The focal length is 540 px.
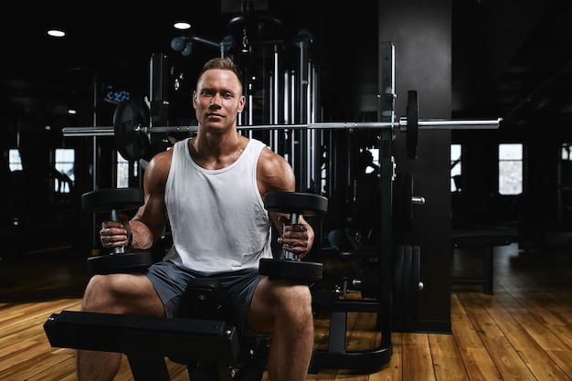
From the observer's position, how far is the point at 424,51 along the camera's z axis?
9.94ft

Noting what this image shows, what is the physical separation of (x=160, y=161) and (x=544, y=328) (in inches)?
97.4

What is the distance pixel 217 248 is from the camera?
1.71 m

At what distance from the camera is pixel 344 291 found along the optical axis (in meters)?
3.29

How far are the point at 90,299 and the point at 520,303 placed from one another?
3.32 m

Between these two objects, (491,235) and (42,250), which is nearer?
(491,235)

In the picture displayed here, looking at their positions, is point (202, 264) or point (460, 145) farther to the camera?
point (460, 145)

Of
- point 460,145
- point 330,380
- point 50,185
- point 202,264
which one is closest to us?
point 202,264

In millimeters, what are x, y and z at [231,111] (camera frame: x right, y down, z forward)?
(-180, -263, 1783)

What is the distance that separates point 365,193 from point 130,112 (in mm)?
1301

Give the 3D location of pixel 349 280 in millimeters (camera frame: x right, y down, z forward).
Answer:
(370, 521, 3139)

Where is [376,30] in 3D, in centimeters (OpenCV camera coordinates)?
(93, -165, 558)

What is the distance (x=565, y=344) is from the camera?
2.73 m

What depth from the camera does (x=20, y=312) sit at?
340cm

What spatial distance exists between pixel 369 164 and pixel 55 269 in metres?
3.35

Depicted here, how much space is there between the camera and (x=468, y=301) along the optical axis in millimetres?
3992

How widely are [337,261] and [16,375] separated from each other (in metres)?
4.45

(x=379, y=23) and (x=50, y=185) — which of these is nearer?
(x=379, y=23)

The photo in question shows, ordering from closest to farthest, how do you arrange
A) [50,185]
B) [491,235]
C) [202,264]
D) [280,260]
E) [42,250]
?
[280,260], [202,264], [491,235], [42,250], [50,185]

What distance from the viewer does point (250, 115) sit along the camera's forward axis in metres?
3.33

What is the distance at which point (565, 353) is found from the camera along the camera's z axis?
102 inches

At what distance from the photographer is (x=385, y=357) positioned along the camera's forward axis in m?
2.36

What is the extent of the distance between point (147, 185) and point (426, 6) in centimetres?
201
